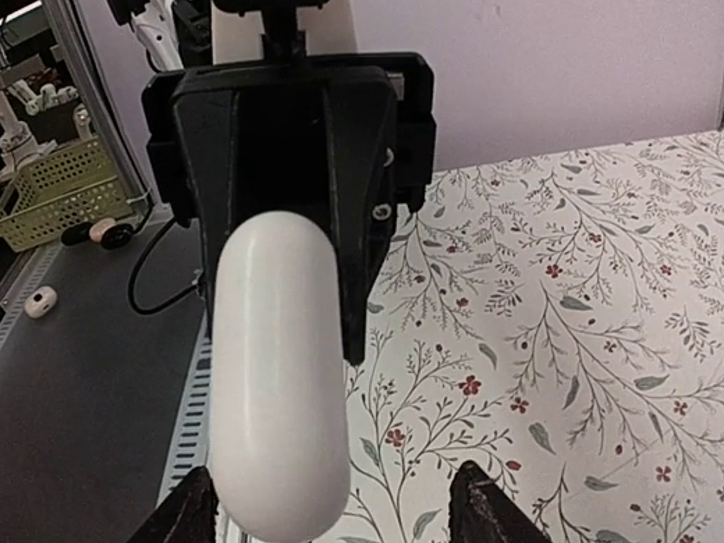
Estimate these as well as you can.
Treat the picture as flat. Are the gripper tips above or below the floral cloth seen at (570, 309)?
below
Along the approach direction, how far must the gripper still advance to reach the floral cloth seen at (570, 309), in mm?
276
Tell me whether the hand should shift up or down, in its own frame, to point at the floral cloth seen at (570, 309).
down
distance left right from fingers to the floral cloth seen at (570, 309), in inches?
9 right
